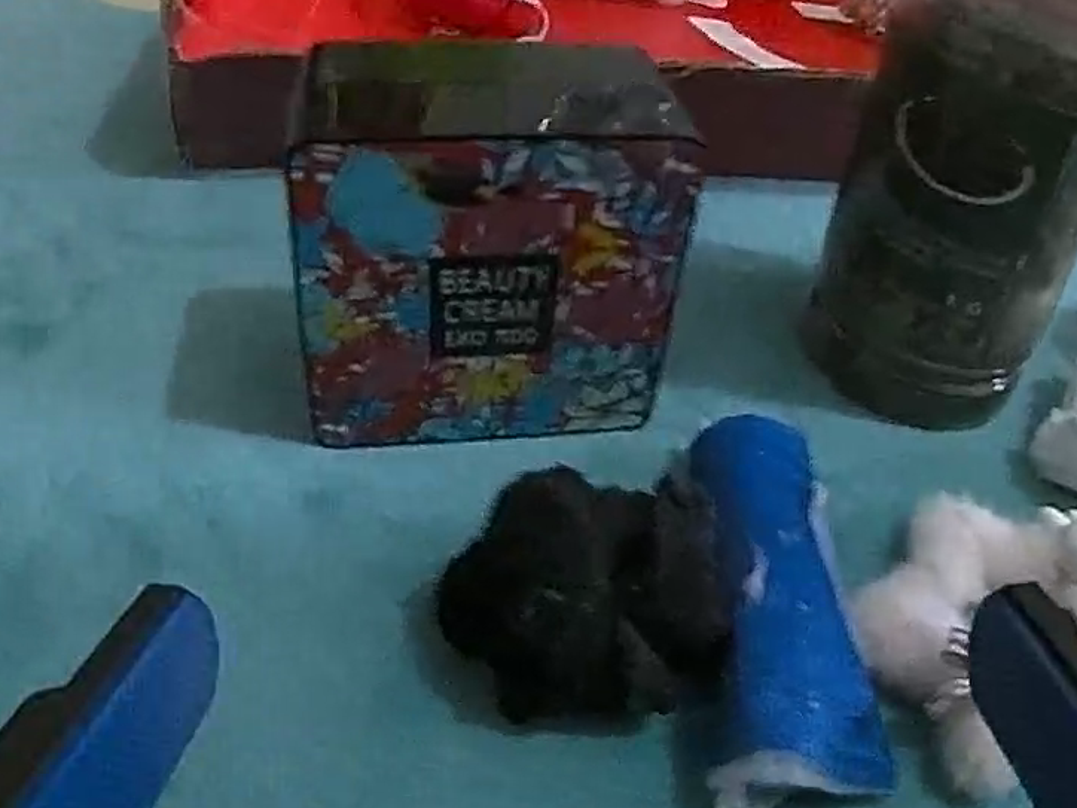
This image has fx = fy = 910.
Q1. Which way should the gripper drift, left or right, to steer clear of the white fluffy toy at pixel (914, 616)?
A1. left

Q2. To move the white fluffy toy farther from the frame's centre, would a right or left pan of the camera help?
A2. left

